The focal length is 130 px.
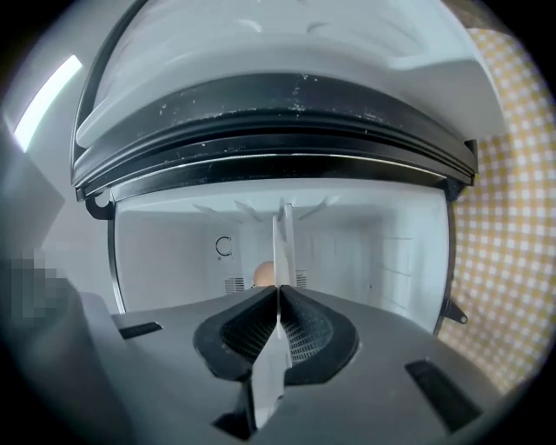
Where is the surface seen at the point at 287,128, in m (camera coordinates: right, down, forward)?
(0.004, -0.043, 0.052)

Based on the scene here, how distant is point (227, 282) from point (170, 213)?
22.9 centimetres

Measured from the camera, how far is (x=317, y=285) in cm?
29.3

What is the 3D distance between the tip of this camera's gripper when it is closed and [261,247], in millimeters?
195

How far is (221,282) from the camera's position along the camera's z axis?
0.948ft

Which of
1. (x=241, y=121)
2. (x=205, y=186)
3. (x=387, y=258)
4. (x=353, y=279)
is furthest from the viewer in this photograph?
(x=353, y=279)

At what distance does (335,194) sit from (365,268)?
27.5 centimetres

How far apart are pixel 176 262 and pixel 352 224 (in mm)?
375

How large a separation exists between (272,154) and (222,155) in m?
0.026

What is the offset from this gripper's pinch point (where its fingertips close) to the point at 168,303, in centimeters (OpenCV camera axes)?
(-16.6, 7.5, 4.4)

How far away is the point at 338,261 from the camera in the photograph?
0.974 feet

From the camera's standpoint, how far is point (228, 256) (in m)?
0.295

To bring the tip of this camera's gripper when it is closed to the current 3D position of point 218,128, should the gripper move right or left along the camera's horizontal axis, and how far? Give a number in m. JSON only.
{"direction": "left", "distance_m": 0.020}

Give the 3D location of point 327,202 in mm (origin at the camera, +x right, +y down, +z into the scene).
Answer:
(49, -20, 127)

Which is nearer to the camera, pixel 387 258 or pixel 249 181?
pixel 249 181

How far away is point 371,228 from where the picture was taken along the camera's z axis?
25.9 centimetres

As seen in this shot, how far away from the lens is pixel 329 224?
0.985 ft

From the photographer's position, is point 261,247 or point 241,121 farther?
point 261,247

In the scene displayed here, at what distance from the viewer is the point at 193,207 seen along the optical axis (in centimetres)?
11.3

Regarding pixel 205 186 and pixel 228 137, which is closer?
pixel 228 137

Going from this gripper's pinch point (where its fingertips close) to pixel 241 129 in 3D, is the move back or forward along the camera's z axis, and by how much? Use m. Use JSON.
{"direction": "back", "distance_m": 0.056}

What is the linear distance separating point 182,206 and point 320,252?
28.3 centimetres

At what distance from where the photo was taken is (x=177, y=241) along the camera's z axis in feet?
0.635

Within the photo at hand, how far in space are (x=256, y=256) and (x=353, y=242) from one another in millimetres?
236

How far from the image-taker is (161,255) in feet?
0.509

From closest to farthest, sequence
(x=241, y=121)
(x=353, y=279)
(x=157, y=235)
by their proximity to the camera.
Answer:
(x=241, y=121) < (x=157, y=235) < (x=353, y=279)

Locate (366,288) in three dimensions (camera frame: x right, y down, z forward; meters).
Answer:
(0.218, 0.163, 0.273)
